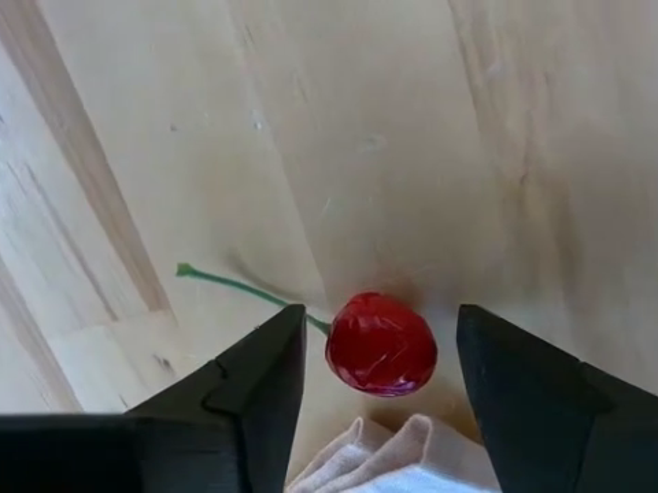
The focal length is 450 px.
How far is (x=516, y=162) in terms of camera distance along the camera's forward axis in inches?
4.08

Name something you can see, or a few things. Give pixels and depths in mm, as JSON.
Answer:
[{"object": "red cherry", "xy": [381, 344], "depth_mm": 105}]

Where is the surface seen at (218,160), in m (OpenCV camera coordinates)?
(-0.028, -0.022, 0.115)

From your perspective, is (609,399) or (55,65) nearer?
(609,399)

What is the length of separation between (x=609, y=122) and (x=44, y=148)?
0.466 ft

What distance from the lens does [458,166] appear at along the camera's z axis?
0.348 feet

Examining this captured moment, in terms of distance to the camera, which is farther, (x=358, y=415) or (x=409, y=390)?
(x=358, y=415)

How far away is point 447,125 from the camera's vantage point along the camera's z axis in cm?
10.4

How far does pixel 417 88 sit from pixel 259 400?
77mm

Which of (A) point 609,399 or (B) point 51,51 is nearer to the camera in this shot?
(A) point 609,399

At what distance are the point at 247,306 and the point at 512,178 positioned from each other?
77 millimetres

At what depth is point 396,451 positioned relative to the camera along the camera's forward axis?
11.6 cm

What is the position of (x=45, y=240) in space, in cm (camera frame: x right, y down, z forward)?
(-8.0, -0.2, 13.0)

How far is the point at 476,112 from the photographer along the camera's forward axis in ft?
0.336

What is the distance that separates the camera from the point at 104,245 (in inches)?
5.00

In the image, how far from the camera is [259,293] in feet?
0.404

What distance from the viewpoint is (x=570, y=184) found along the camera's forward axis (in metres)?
0.103

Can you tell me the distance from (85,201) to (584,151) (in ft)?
0.422
